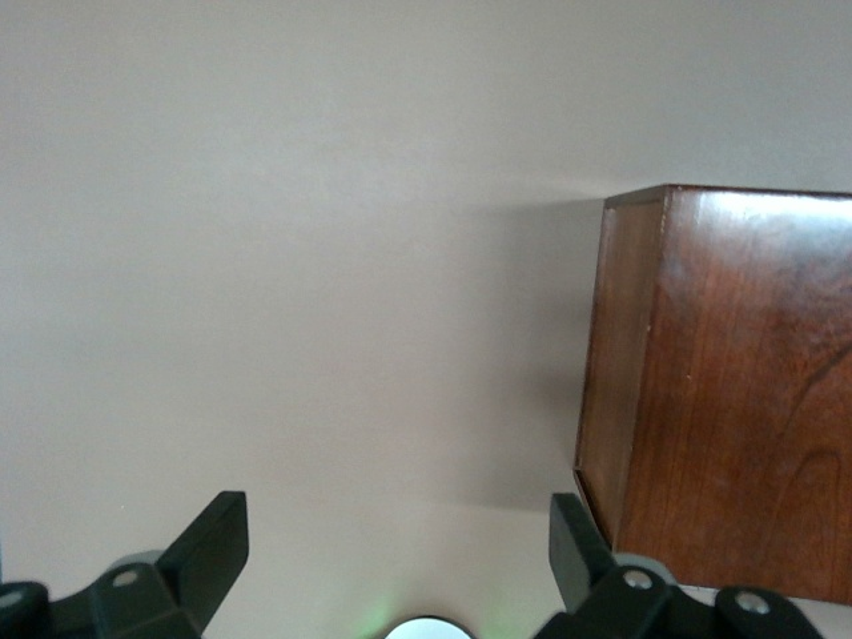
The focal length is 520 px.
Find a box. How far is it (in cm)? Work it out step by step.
Pixel: (724, 386)
Opposite edges: (712, 188), (712, 586)
Size in pixels = 586 − 188 = 398 px
Physical size ≈ 33.9 cm
Depth = focal length × physical size ÷ size in pixels = 520 × 33.9 ÷ 398 = 44.3 cm
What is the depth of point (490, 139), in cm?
60.1
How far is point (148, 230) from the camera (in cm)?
66.3
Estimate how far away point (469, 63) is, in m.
0.588
